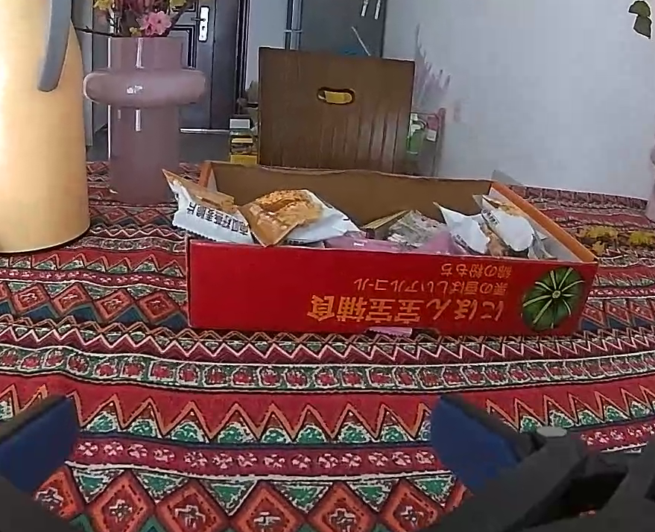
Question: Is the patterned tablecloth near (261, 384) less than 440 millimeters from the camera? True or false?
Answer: true

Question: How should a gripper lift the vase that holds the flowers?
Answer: Gently, keeping it upright.

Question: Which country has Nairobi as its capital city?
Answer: Kenya.

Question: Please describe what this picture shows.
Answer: An open red box filled with small wrapped packets sits on a patterned cloth, with a vase of flowers and a yellowish jug to its left and a brown box behind it.

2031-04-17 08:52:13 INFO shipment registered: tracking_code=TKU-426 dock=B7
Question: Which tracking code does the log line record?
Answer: The recorded tracking code is TKU-426.

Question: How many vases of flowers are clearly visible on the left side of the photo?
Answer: One vase.

